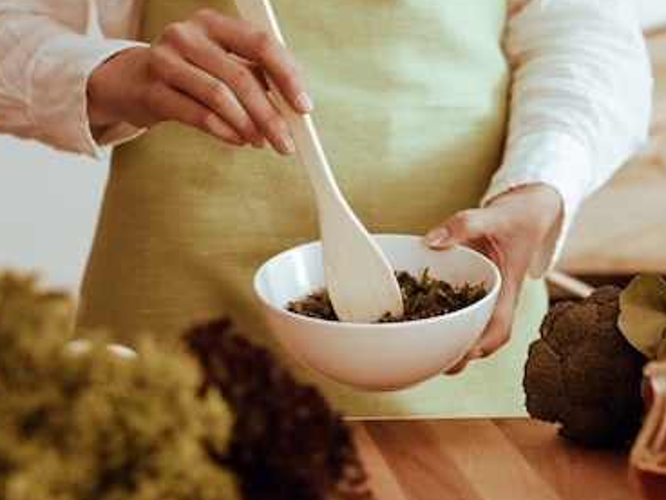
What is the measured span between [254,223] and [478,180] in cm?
24

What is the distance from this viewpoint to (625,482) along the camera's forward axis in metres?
0.96

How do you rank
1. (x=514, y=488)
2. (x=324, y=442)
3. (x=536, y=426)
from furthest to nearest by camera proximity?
(x=536, y=426) > (x=514, y=488) > (x=324, y=442)

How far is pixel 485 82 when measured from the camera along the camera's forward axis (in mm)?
1502

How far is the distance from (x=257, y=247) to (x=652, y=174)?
1194 mm

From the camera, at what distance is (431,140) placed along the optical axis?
1465mm

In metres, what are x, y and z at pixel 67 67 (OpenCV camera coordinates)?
(-0.26, -0.18, 1.40)

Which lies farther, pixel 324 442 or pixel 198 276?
pixel 198 276

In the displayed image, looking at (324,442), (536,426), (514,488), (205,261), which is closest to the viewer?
(324,442)

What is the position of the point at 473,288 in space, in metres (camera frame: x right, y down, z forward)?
(0.11, 0.03, 1.12)

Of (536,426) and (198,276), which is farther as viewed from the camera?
(198,276)

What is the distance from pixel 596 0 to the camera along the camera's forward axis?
1.52m

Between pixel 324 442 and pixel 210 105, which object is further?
pixel 210 105

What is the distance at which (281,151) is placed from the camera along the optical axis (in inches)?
45.6

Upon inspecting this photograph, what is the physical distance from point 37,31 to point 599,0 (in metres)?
0.59

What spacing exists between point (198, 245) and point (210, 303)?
60mm

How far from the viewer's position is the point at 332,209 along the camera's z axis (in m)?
1.13

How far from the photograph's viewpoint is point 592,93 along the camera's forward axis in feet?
4.78

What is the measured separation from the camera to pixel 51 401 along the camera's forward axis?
26.2 inches

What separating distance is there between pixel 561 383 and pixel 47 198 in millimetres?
1492

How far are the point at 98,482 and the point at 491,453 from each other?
425 mm

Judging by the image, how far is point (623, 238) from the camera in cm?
243

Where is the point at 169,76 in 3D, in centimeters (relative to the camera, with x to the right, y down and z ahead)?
(-14, -15, 122)
